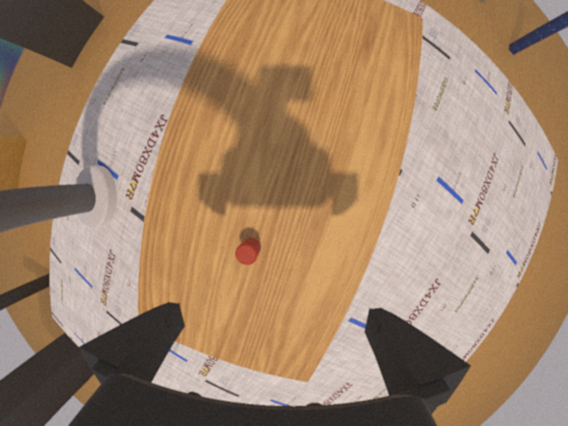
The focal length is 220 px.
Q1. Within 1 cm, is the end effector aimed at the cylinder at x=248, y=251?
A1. no

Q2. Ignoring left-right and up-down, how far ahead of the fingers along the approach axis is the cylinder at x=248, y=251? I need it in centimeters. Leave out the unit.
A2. 10.2

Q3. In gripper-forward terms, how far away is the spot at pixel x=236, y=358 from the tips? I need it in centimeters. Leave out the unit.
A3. 12.4

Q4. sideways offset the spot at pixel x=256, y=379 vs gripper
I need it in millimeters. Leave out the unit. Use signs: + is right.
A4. -38

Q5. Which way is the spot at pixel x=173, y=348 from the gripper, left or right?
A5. left

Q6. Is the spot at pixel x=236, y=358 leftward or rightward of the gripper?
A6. left

